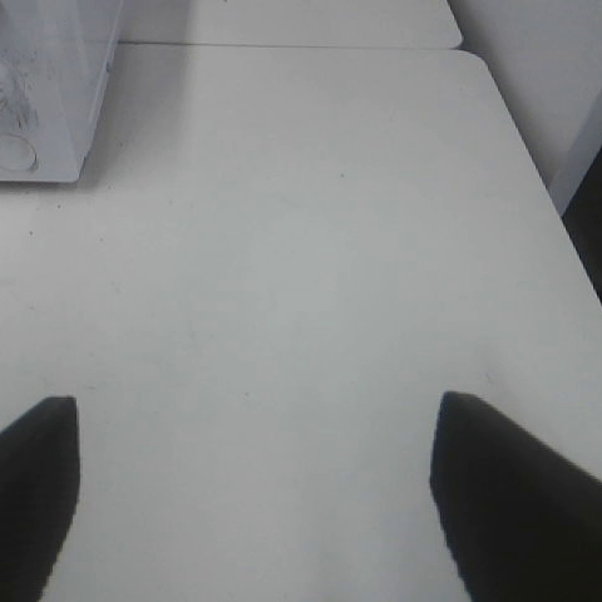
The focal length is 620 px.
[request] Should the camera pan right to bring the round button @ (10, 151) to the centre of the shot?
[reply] No.
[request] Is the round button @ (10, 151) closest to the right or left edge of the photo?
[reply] Left.
